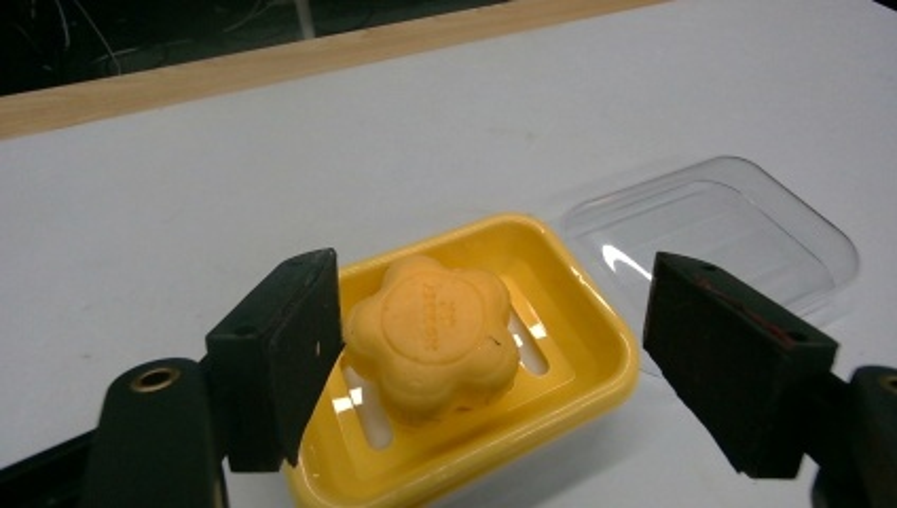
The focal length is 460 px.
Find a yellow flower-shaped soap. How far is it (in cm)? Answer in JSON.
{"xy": [430, 346], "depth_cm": 15.4}
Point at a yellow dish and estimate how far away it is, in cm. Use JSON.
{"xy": [375, 462], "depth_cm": 16.7}
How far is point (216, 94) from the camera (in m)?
0.332
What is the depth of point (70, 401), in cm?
18.4
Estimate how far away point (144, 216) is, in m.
0.245
